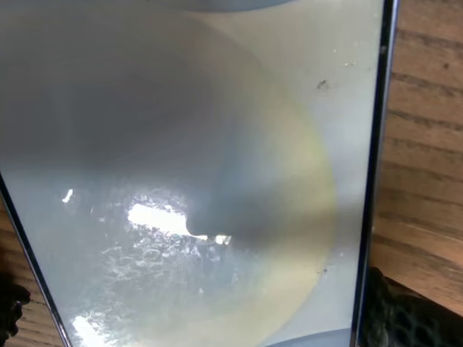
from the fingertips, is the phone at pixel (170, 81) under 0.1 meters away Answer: Yes.
